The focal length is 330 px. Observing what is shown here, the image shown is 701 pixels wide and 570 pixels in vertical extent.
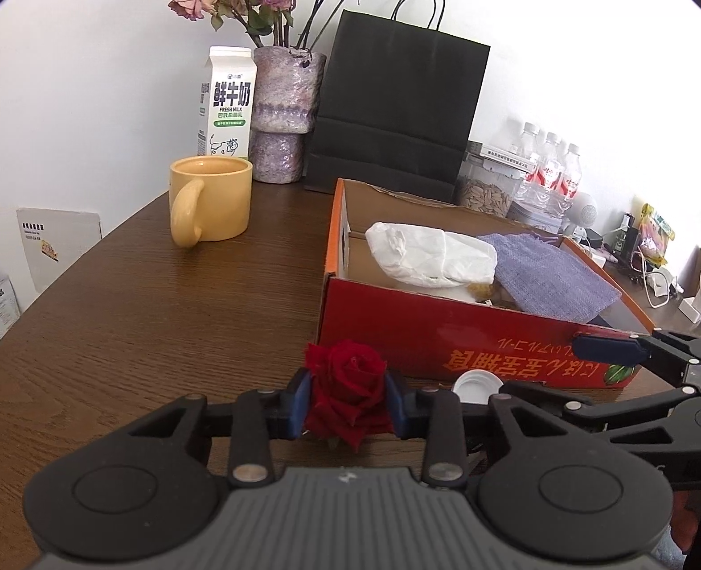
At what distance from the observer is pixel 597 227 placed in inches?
26.90

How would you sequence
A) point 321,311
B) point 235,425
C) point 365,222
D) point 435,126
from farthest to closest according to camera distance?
point 435,126, point 365,222, point 321,311, point 235,425

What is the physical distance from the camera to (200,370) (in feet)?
0.64

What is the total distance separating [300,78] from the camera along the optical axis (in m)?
0.45

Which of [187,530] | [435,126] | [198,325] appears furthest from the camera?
[435,126]

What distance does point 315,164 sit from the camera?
52.9 cm

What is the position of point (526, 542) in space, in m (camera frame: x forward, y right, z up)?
(0.035, 0.028, -0.041)

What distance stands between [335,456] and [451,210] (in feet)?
1.03

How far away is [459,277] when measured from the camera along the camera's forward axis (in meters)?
0.24

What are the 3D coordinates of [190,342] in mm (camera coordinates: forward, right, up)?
(213, -112, -40)

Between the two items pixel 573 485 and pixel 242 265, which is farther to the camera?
pixel 242 265

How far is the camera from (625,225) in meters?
0.64

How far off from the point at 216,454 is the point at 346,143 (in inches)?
19.27

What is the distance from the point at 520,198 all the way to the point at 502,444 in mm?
659

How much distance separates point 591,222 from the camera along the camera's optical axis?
23.97 inches

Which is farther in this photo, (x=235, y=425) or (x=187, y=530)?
(x=235, y=425)

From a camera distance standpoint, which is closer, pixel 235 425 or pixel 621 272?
pixel 235 425

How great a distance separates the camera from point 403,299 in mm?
184

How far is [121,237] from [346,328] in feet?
0.97

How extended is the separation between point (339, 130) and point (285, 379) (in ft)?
1.42

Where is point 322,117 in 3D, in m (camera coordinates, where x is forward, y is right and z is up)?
(0.491, -0.044, 0.271)

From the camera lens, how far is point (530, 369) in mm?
220

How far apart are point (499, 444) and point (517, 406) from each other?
16 mm
